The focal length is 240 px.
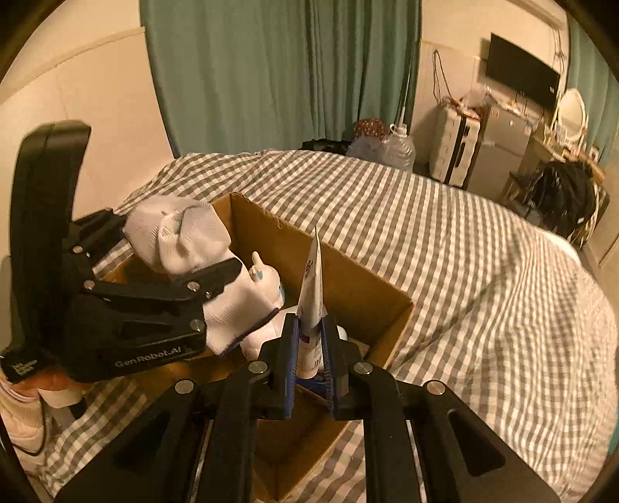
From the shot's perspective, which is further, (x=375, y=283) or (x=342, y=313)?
(x=342, y=313)

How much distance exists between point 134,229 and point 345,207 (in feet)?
1.001

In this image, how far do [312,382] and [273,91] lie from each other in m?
1.577

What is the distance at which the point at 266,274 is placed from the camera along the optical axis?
8.61 inches

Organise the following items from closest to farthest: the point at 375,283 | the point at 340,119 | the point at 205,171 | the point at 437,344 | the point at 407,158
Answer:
the point at 375,283 → the point at 437,344 → the point at 205,171 → the point at 407,158 → the point at 340,119

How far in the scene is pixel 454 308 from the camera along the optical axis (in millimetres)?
263

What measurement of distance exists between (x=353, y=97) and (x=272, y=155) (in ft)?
6.083

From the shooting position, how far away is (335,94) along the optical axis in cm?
175.8

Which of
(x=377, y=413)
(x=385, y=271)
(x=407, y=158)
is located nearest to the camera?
(x=377, y=413)

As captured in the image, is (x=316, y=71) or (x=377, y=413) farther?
(x=316, y=71)

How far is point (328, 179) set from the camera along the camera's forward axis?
1.374ft

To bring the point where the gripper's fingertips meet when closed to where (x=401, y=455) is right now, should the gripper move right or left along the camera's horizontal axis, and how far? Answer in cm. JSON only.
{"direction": "right", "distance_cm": 2.1}

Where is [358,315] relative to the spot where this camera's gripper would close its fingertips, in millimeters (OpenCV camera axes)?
(45, 17, 91)

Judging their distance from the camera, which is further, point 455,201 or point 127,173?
point 127,173

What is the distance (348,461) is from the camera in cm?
13.4

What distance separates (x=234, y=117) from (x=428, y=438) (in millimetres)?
1303

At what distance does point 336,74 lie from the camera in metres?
1.611

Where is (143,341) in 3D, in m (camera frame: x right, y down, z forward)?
(-0.073, 0.036, 0.082)

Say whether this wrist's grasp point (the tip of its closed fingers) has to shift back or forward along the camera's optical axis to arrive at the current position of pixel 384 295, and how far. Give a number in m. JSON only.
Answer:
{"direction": "forward", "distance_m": 0.057}

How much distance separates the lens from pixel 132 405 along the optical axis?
168 mm

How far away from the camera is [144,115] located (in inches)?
20.76

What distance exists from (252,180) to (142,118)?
1.833 ft

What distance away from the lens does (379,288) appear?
0.610 ft

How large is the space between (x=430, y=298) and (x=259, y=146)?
1.345m

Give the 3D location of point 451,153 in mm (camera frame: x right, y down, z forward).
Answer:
(1013, -762, 1367)

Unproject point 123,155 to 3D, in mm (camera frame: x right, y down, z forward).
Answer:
(-567, -318, 507)

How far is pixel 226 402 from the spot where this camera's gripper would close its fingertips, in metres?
0.077
